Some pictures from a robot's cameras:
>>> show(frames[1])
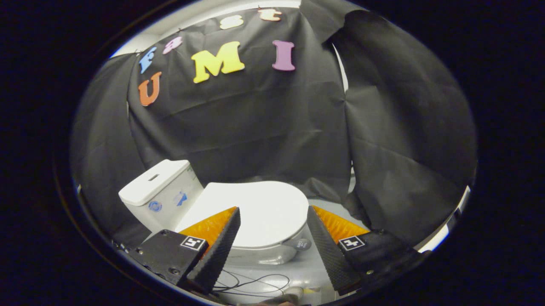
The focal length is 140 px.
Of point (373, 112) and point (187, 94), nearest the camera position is point (373, 112).
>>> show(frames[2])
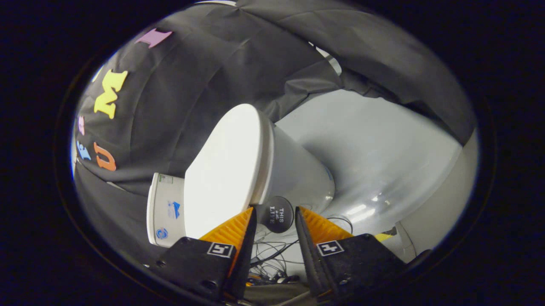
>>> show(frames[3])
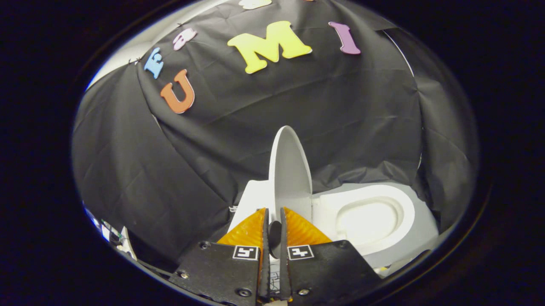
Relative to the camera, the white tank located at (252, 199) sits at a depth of 45.8 centimeters.
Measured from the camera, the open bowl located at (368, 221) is 42.2 centimeters away.
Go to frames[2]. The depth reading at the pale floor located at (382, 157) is 28.8 centimeters.
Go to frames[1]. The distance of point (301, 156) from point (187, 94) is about 108.4 centimeters.
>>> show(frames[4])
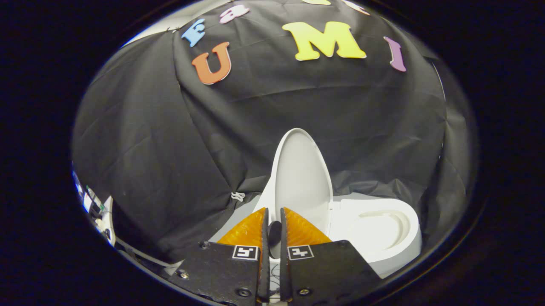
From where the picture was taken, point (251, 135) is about 96.0 centimeters away.
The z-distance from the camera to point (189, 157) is 88.2 centimeters.
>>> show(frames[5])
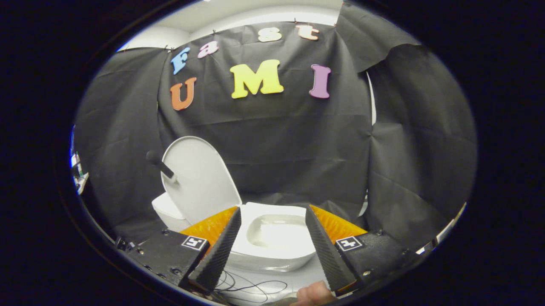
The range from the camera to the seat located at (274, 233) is 54.3 centimeters.
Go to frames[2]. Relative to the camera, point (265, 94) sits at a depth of 83.5 centimeters.
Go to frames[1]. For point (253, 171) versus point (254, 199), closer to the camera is point (254, 199).
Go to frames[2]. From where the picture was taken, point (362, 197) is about 28.3 centimeters away.
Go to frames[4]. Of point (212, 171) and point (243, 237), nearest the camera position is point (243, 237).
